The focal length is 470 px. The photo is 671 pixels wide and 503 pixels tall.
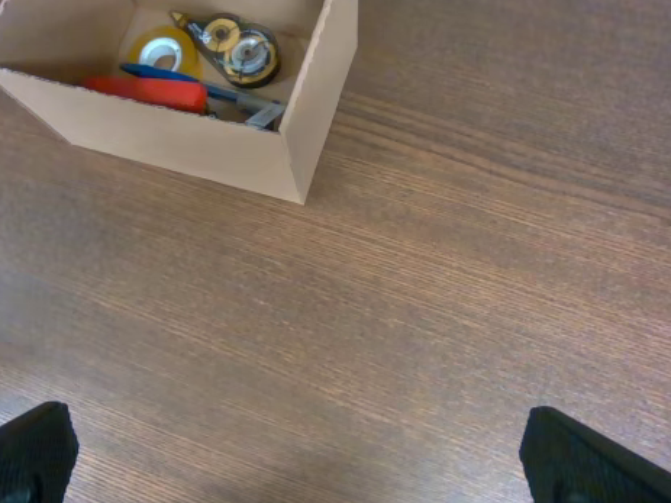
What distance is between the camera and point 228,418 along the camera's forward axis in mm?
297

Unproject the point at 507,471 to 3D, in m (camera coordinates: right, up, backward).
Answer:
(0.101, -0.130, -0.284)

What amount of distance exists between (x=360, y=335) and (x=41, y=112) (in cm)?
25.7

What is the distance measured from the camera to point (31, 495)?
7.7 centimetres

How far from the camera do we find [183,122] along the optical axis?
0.250 meters

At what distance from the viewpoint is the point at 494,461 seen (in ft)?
0.938

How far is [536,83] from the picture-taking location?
1.135 ft

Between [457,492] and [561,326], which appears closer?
[457,492]

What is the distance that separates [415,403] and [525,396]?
6.6cm

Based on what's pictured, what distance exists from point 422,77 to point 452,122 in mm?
42

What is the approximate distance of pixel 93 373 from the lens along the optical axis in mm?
308

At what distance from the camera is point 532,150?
0.334m

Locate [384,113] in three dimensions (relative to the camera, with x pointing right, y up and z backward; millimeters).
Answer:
(35, 100, -345)

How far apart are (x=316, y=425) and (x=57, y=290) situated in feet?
0.678

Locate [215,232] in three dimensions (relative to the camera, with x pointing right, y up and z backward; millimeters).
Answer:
(-86, 13, -329)

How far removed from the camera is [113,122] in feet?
0.909

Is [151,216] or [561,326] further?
[151,216]

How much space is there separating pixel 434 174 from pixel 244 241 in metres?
0.140

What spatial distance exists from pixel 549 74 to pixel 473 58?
0.055 meters

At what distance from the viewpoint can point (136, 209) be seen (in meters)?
0.336

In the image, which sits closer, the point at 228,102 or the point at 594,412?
the point at 594,412

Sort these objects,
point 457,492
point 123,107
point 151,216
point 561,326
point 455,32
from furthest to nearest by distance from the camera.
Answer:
point 455,32, point 151,216, point 561,326, point 457,492, point 123,107

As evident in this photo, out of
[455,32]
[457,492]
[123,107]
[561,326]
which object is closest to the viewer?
[123,107]
